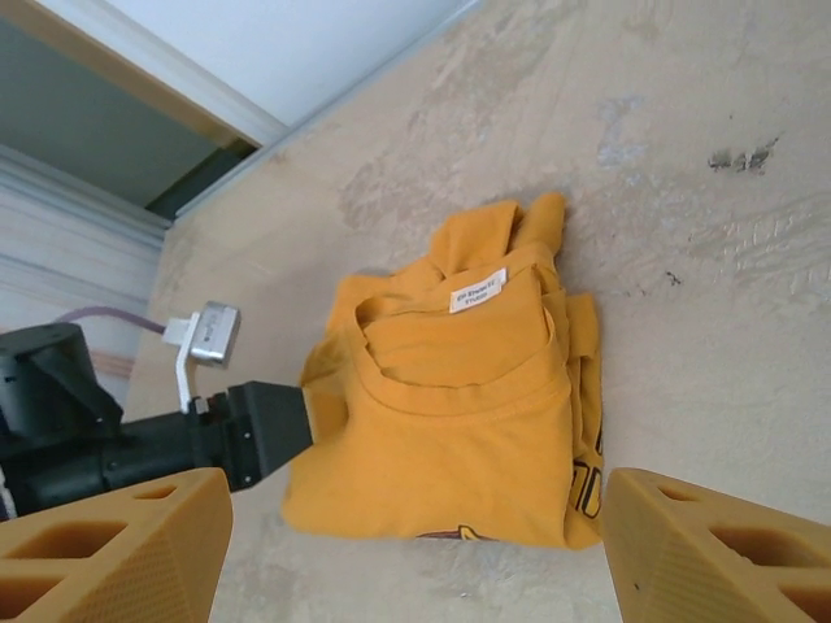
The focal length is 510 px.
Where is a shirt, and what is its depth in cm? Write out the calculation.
Pixel: (442, 415)
Opposite edges: (440, 537), (458, 213)
Span in pixels = √((458 - 440)² + (537 - 213)²) = 324 px
Real span ≈ 20.6 cm
Distance = focal length × real span / span in pixels = 510 × 20.6 / 324 = 32.4 cm
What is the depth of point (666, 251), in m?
0.289
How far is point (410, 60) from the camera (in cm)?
53.0
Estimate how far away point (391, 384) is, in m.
0.323
